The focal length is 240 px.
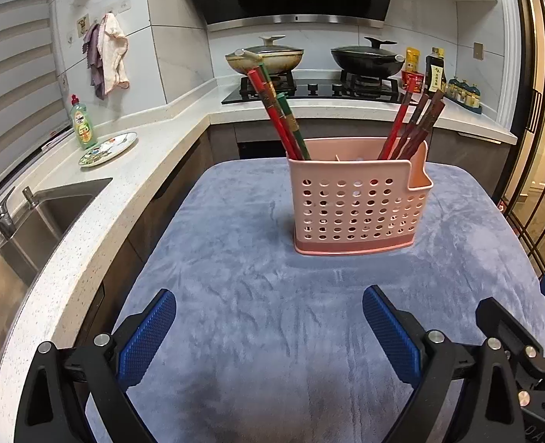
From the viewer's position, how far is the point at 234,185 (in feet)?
1.578

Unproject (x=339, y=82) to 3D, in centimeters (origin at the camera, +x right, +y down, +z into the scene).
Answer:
(32.0, -65.9, 95.6)

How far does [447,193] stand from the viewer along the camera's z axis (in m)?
0.395

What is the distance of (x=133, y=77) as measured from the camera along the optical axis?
23.71 inches

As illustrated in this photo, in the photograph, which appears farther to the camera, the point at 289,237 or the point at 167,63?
the point at 167,63

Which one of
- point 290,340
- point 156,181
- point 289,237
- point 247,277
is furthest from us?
point 156,181

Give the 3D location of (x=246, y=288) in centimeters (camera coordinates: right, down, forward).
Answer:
(-3.4, 8.6, 29.7)

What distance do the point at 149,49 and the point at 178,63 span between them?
0.596ft

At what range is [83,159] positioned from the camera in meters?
0.525

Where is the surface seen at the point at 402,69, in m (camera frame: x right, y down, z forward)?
(0.732, -0.843, 0.974)

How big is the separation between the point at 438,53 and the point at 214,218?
120.2cm

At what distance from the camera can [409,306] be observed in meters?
0.245

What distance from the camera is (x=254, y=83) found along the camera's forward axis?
18.5cm

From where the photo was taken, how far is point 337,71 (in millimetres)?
1031

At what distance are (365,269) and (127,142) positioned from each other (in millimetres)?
660

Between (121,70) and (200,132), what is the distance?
0.401 metres

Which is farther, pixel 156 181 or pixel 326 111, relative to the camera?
pixel 326 111

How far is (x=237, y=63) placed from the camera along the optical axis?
29.36 inches

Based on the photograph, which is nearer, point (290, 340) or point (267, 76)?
point (267, 76)

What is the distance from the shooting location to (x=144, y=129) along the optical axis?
0.675m

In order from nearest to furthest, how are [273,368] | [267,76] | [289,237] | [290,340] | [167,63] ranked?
[267,76] → [273,368] → [290,340] → [289,237] → [167,63]

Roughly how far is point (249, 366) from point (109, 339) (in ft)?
0.640

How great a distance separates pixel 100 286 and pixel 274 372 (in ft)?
0.890
